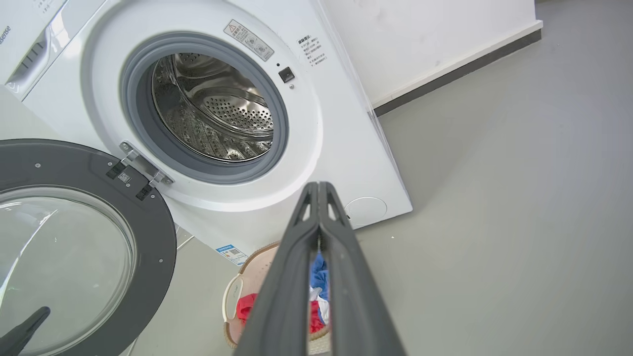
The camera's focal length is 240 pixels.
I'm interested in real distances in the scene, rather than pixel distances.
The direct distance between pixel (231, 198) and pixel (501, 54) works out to 1109 millimetres.
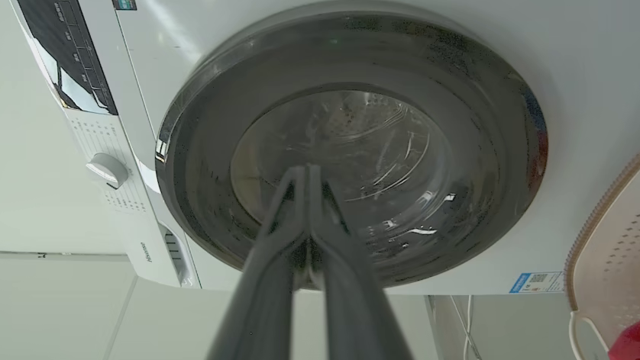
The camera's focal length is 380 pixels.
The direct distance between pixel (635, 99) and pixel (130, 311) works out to 1609 millimetres.
